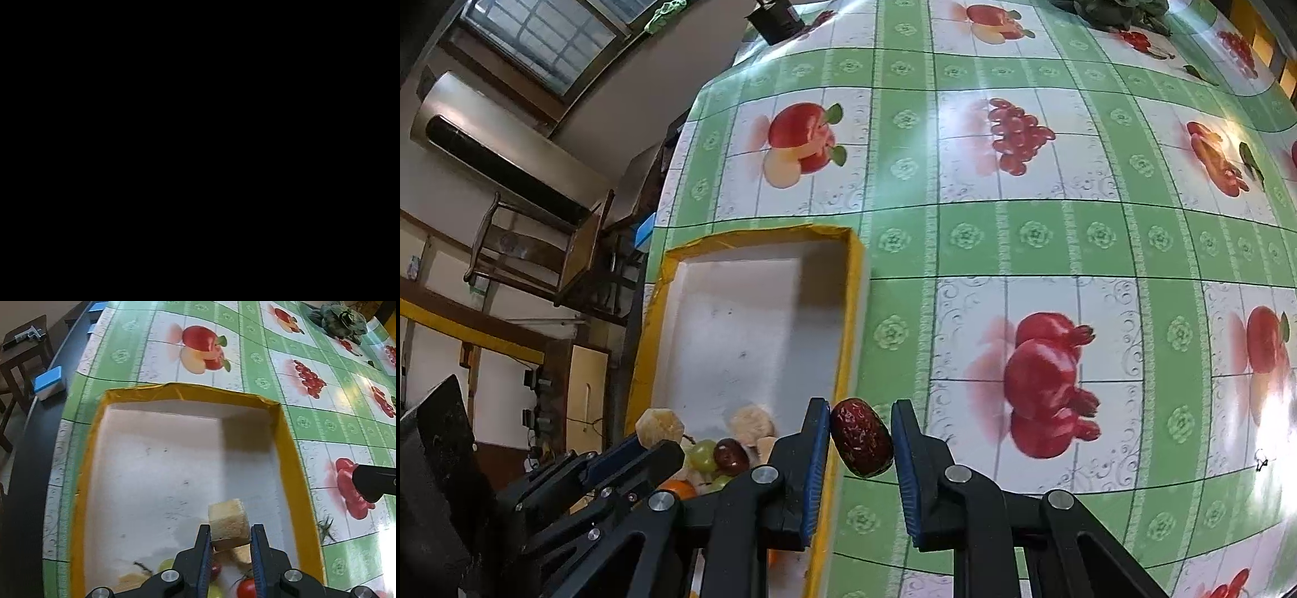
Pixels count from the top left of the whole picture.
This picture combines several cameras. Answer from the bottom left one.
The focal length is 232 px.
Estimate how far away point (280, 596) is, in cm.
7.0
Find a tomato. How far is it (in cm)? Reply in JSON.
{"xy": [247, 596], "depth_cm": 17.0}
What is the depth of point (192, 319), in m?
0.288
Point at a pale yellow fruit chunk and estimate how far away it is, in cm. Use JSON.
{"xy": [228, 523], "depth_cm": 11.5}
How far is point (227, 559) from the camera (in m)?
0.198
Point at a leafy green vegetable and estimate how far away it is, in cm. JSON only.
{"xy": [340, 319], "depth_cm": 45.9}
